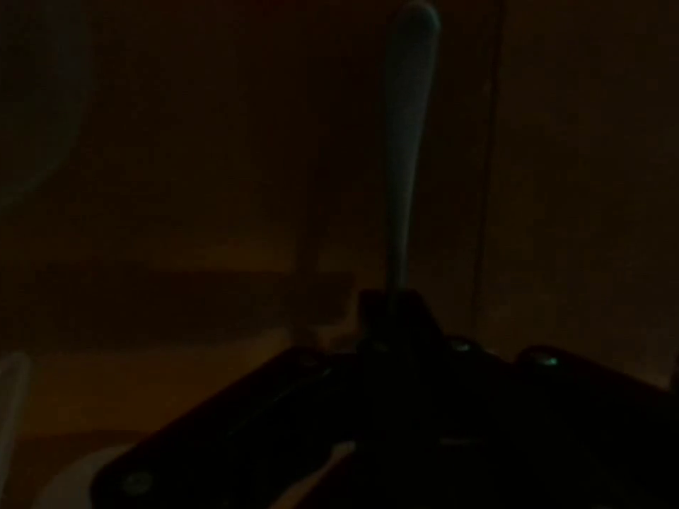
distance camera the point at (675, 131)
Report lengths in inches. The point at (675, 131) sits about 6.9 inches away.
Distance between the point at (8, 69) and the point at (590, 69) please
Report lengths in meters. About 0.175 meters apart.
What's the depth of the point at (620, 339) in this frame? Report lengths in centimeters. Somewhere near 21.0 centimeters.
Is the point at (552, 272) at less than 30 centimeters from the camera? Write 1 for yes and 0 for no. 1
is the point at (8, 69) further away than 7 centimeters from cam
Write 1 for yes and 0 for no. 1
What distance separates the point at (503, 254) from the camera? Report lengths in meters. Its depth is about 0.190 meters.
